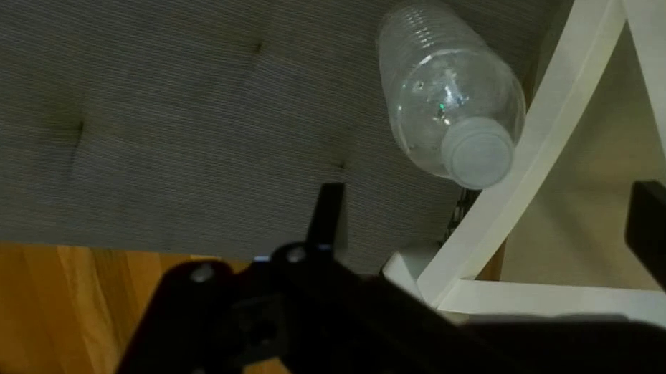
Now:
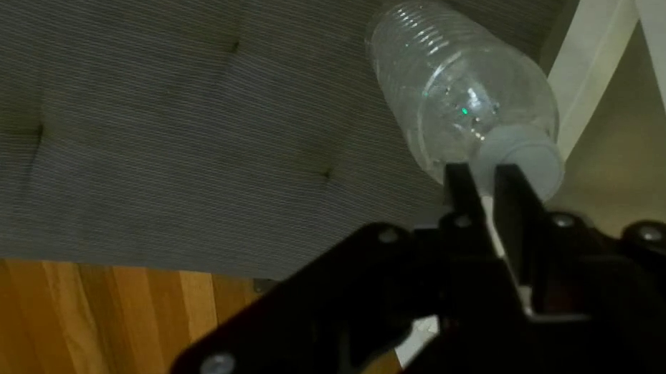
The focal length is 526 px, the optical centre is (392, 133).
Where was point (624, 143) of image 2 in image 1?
[619, 137]
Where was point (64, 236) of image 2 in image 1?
[102, 223]
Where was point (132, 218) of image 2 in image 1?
[163, 207]
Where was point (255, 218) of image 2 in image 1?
[276, 206]
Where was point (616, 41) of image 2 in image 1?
[607, 40]
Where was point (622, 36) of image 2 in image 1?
[611, 37]
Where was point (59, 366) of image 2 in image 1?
[75, 359]
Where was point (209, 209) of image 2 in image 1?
[234, 198]
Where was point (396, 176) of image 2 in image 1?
[405, 166]
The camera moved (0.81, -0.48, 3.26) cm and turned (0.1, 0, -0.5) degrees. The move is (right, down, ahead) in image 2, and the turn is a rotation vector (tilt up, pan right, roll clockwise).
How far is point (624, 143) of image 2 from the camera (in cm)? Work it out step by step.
Same point in image 1: (619, 137)
Lens distortion: small
With the camera's turn undone = (619, 137) rotated by (-0.1, 0, 0.5) degrees = (619, 140)
Shift in x = 619 − 624 = -5 px, too small to triangulate
Estimated depth ≈ 66.3 cm
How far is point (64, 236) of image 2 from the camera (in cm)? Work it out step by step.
Same point in image 1: (102, 223)
Lens distortion: small
With the camera's turn undone = (102, 223) rotated by (-0.1, 0, 0.5) degrees = (101, 221)
Shift in x = 101 − 64 = 37 px
Pixels from centre = 101 − 392 = -291 px
Depth = (focal length × move right − pixels from centre × move ahead) / shift = (526 × 0.81 − (-291) × 3.26) / 37 = (426.06 − (-948.66)) / 37 = 1374.72 / 37 = 37.2 cm
